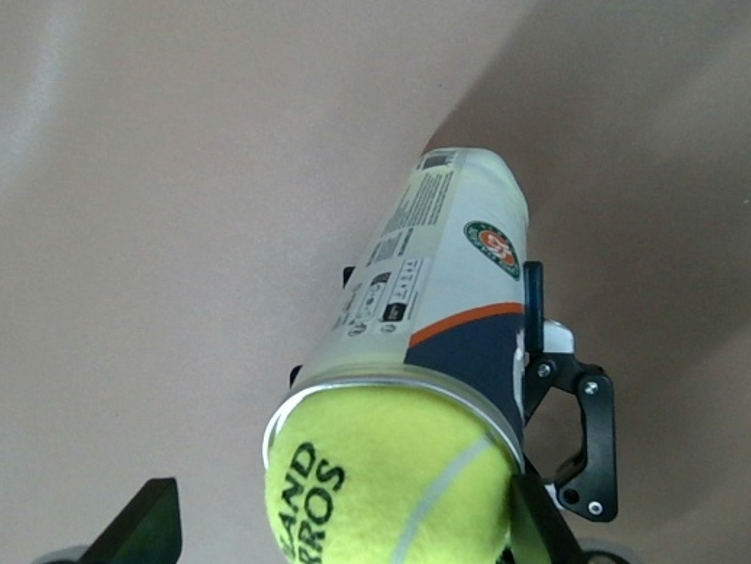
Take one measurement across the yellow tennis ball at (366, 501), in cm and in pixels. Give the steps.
Physical size ≈ 6.1 cm
Opposite edges: (266, 494), (507, 512)
Size in the image = √((507 − 266)² + (512 − 494)²) = 242 px
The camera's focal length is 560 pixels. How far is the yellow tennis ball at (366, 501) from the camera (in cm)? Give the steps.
Distance from the camera = focal length × physical size / size in the image = 560 × 6.1 / 242 = 14.1 cm
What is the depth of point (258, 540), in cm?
52.3
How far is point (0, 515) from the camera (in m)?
0.619
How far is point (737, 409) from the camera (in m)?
0.359
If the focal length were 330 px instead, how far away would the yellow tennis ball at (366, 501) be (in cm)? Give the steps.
Distance from the camera = focal length × physical size / size in the image = 330 × 6.1 / 242 = 8.3 cm
